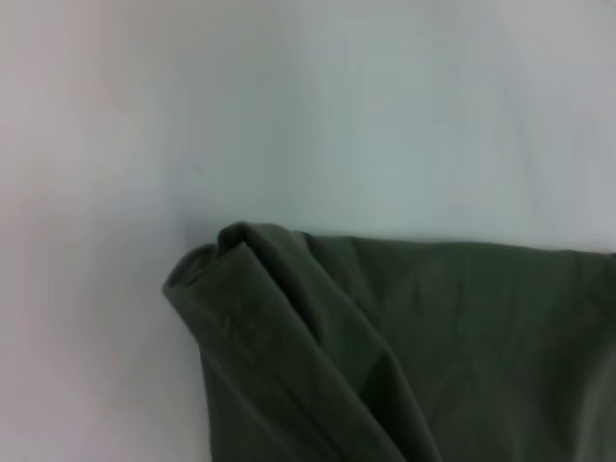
Prompt: Which is nearest the camera out of the spot at pixel (x=496, y=28) and the spot at pixel (x=358, y=355)?
Response: the spot at pixel (x=358, y=355)

Prompt: As seen in the photo, which lies farther from the camera: the spot at pixel (x=122, y=335) or the spot at pixel (x=528, y=144)?
Response: the spot at pixel (x=528, y=144)

Prompt: What depth does the camera see the spot at pixel (x=177, y=333) at?
Response: 25.9cm

Prompt: From where this photo was taken, how far away is the spot at pixel (x=409, y=302)?
Response: 34.7cm

Prompt: Find the real distance, not the image one, between the spot at pixel (x=99, y=385) and the spot at pixel (x=409, y=302).
Response: 18.3cm

Prompt: Depth reading at the spot at pixel (x=99, y=385)?
Response: 23.5cm

Prompt: In three-dimensional space, how far apart are the spot at pixel (x=496, y=28) and the spot at pixel (x=528, y=144)?
Response: 9.9cm

Prompt: Find the real distance, not the image one, between the spot at pixel (x=122, y=335) and the spot at pixel (x=177, y=333).
Response: 2.5cm

